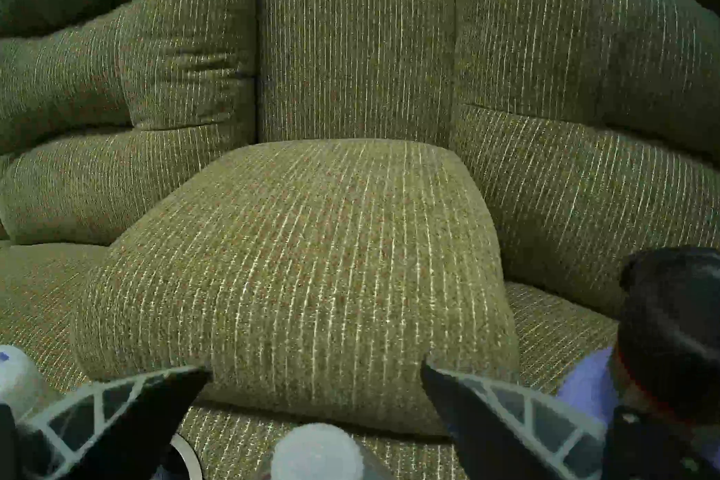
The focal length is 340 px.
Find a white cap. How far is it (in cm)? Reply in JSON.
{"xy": [316, 460], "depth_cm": 9.1}
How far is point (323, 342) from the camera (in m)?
0.18
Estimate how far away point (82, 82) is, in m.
0.45
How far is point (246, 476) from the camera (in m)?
0.19
